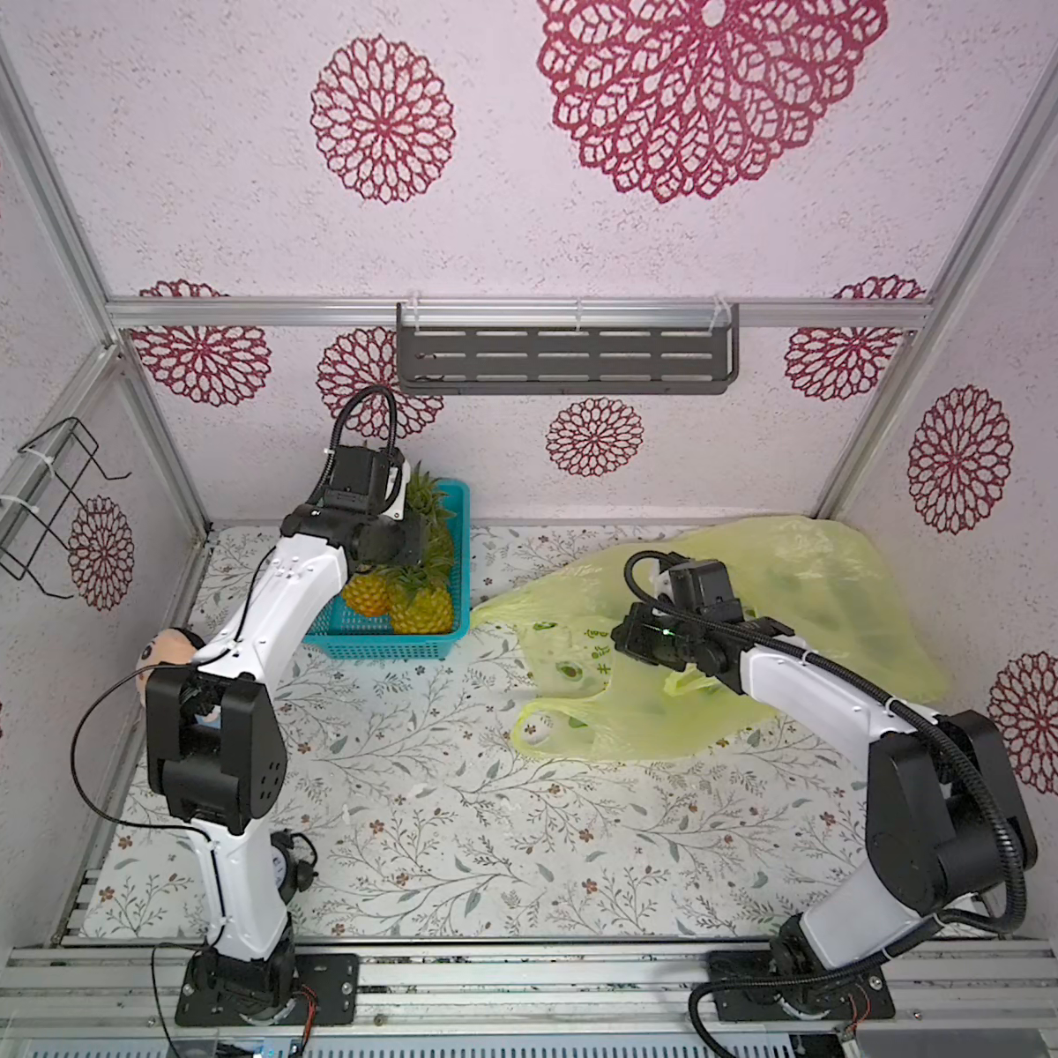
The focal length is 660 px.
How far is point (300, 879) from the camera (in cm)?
82.3
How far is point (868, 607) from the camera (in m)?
1.09
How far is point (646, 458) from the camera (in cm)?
118.7
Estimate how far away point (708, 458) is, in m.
1.18
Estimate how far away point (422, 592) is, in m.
0.95
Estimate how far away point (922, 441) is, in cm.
101.6
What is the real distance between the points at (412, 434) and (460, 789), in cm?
59.9
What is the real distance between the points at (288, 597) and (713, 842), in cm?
64.8
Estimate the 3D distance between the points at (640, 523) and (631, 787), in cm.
53.6
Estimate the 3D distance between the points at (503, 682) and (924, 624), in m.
0.66
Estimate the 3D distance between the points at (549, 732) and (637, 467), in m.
0.53
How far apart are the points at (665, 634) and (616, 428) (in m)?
0.47
